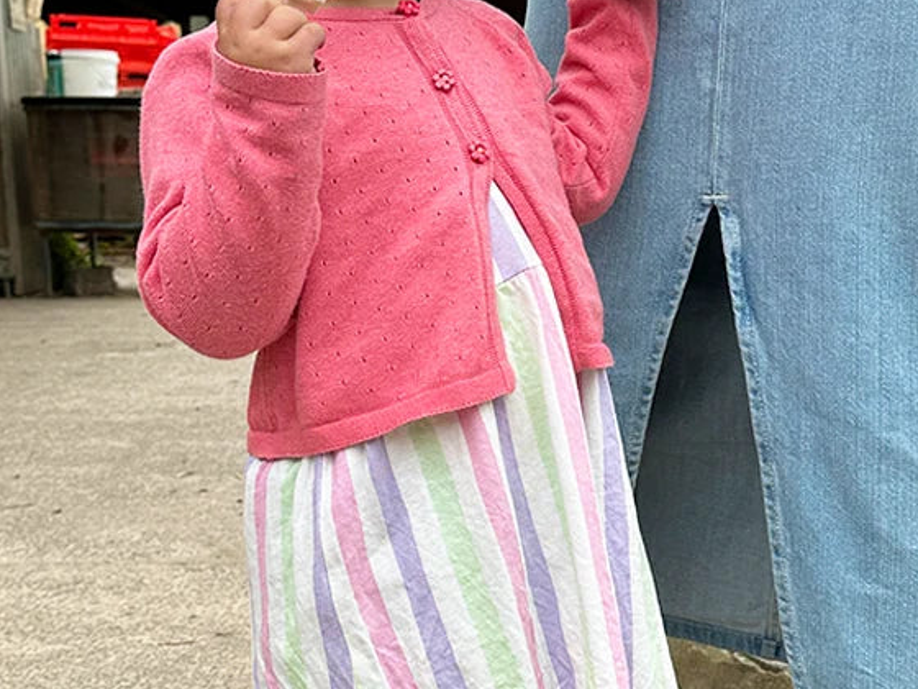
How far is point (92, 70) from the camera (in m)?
8.867
